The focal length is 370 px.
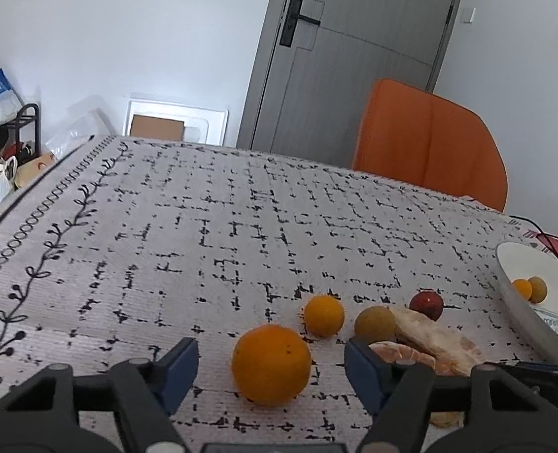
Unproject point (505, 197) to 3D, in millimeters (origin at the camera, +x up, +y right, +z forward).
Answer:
(88, 589, 827)

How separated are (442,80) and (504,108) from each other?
19.35 inches

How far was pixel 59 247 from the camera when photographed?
22.1 cm

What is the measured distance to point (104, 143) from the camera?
0.416 meters

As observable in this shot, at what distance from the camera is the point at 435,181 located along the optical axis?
2.782 feet

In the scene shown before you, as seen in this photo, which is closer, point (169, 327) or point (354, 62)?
point (169, 327)

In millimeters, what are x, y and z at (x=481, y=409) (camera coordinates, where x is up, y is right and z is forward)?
(-40, 46, 65)

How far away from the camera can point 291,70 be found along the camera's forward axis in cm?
156.7

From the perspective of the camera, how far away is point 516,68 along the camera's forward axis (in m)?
1.102

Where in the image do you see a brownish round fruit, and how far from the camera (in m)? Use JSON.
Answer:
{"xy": [374, 321], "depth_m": 0.210}

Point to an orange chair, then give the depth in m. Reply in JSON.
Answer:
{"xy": [430, 140], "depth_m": 0.830}

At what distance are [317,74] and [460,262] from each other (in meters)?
1.450

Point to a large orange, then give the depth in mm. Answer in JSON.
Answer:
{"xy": [271, 364], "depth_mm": 150}

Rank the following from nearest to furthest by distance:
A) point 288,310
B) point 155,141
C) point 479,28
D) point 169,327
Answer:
point 169,327 → point 288,310 → point 155,141 → point 479,28

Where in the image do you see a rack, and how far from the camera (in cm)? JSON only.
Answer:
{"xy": [36, 119], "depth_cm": 145.0}

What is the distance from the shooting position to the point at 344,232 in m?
0.339

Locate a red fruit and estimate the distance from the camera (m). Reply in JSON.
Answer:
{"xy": [426, 304], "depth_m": 0.240}

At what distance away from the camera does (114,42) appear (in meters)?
1.389

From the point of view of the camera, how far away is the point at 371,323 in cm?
21.0

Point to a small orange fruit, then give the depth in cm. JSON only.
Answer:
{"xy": [323, 315], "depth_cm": 20.9}

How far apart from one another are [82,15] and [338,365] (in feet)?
5.819

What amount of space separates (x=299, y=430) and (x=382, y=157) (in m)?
0.656

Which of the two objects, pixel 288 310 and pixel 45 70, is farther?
pixel 45 70
